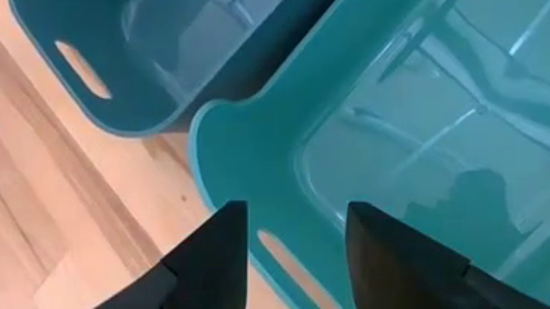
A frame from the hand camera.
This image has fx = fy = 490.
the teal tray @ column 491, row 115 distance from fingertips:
15.2 cm.
